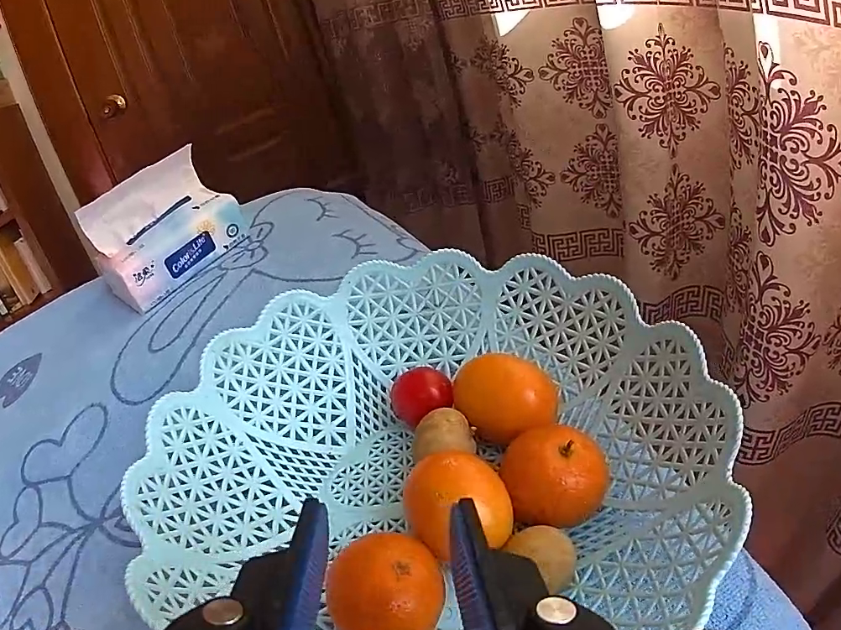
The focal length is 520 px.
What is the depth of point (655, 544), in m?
0.147
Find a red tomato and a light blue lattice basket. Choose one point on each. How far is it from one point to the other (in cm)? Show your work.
Red tomato: pixel (421, 395), depth: about 22.1 cm
Light blue lattice basket: pixel (256, 424), depth: about 22.5 cm
Difference in the image plane: about 7.4 cm
Depth difference = 22.5 - 22.1 = 0.4 cm
Total distance = sqrt(difference in the image plane^2 + depth difference^2) = sqrt(7.4^2 + 0.4^2) = 7.4 cm
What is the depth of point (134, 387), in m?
0.321
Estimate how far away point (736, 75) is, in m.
0.311
